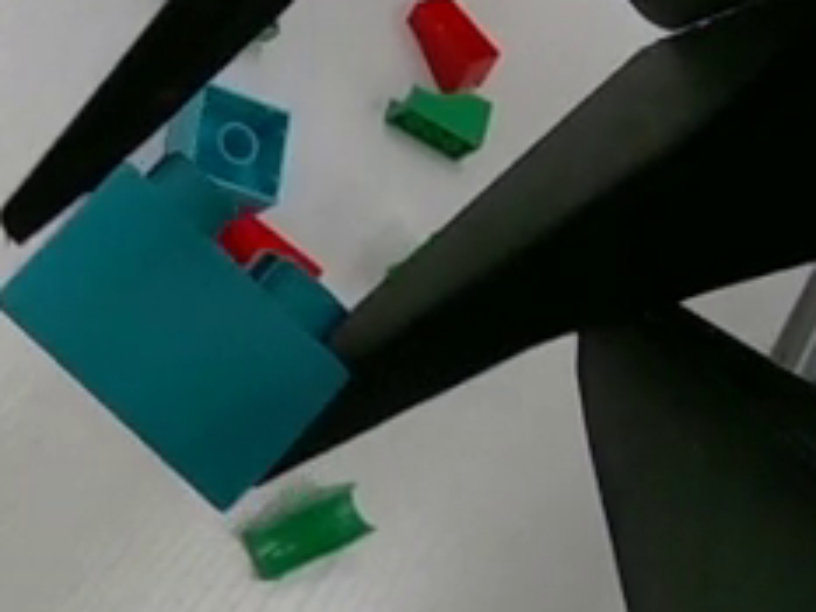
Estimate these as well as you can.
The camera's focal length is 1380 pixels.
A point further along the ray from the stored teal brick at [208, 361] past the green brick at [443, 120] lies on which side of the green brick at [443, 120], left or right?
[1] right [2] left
[1] right
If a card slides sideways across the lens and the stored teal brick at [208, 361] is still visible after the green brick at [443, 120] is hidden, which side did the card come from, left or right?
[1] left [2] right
[2] right
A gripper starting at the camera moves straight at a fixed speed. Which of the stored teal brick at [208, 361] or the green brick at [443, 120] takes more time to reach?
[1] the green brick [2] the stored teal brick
[1] the green brick
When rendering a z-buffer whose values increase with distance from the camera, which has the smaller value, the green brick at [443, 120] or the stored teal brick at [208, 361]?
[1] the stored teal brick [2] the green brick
[1] the stored teal brick
